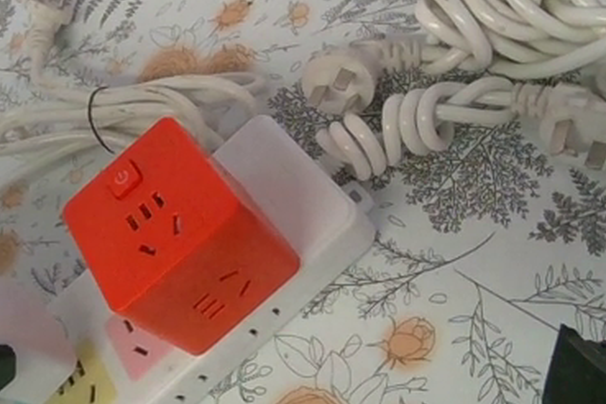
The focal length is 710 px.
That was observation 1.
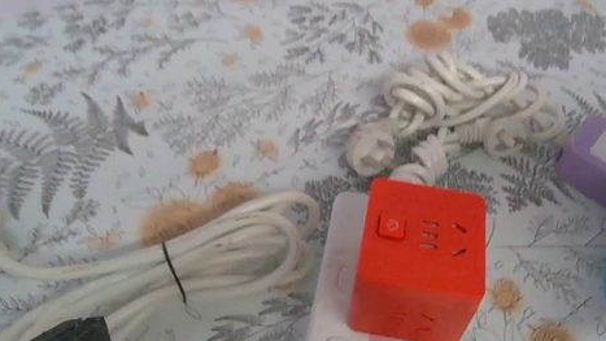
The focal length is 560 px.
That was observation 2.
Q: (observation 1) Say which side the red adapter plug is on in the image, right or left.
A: left
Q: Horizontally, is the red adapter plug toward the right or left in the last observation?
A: right
